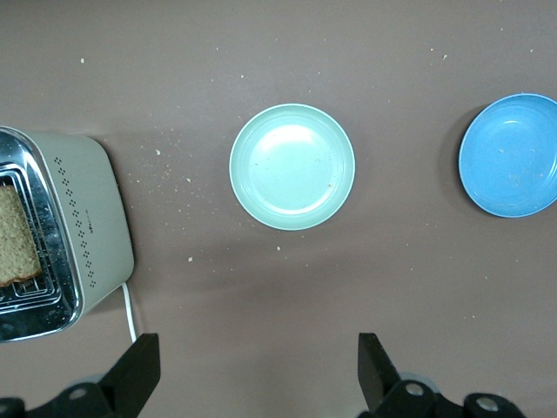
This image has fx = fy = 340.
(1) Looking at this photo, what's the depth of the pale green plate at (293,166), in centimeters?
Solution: 55.0 centimeters
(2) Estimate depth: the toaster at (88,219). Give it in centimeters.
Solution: 43.4 centimeters
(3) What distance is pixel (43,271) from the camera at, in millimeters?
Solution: 387 millimeters
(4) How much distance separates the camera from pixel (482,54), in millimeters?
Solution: 533 millimeters
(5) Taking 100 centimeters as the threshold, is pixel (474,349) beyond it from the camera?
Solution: No
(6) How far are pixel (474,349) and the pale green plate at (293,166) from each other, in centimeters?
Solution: 47.3 centimeters
